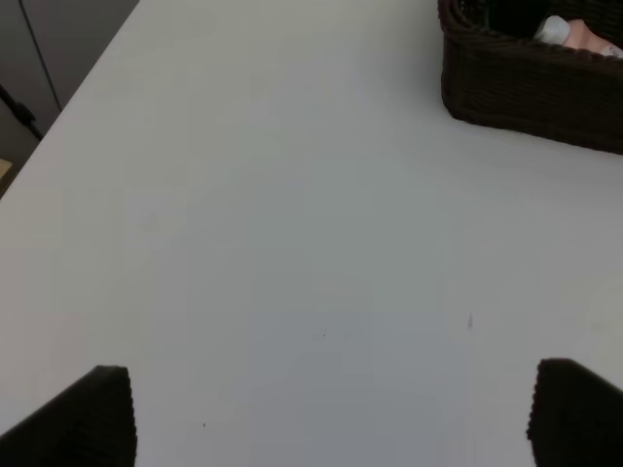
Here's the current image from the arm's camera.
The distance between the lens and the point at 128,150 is 47.0 centimetres.
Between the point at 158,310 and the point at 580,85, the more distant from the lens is the point at 580,85.
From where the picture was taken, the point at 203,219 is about 44.1 centimetres away.
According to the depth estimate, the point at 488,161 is 50.5 centimetres from the camera.
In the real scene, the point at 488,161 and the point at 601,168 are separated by 9.9 centimetres, point to point.
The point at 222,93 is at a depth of 51.8 centimetres.
